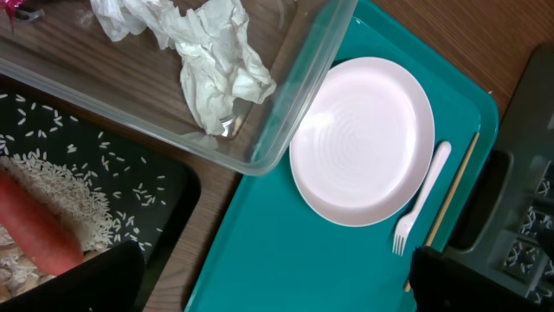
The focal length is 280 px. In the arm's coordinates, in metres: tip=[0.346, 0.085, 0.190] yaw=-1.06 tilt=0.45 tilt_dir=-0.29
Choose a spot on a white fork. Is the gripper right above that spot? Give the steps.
White fork: pixel (407, 221)
Going straight down, the gripper lands at: (211, 161)
Offset right in the picture ≈ 0.245 m
Offset up in the picture ≈ -0.087 m
Picture right, in the arm's axes = (cos(yaw), sin(yaw)) = (cos(-1.06), sin(-1.06)) = (0.489, -0.872)
Picture up, in the arm's axes = (-sin(yaw), cos(yaw)) = (0.872, 0.489)
Move = offset right · picture right + offset up · picture up = 0.245 · (0.489, -0.872) + (-0.087) · (0.872, 0.489) = (0.044, -0.256) m
Target = tip + move = (0.346, 0.085) + (0.044, -0.256) = (0.390, -0.171) m
Length of the move = √(0.044² + (-0.256)²) = 0.260 m
Lined up (within 0.02 m)? 0.260 ≥ 0.02, so no
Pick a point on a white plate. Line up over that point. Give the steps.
White plate: pixel (362, 143)
Going straight down, the gripper lands at: (211, 161)
Offset right in the picture ≈ 0.171 m
Offset up in the picture ≈ 0.015 m
Picture right, in the arm's axes = (cos(yaw), sin(yaw)) = (cos(-1.06), sin(-1.06)) = (0.489, -0.872)
Picture up, in the arm's axes = (-sin(yaw), cos(yaw)) = (0.872, 0.489)
Move = offset right · picture right + offset up · picture up = 0.171 · (0.489, -0.872) + 0.015 · (0.872, 0.489) = (0.097, -0.142) m
Target = tip + move = (0.346, 0.085) + (0.097, -0.142) = (0.443, -0.057) m
Length of the move = √(0.097² + (-0.142)²) = 0.172 m
Lined up already (within 0.02 m)? 0.172 ≥ 0.02, so no
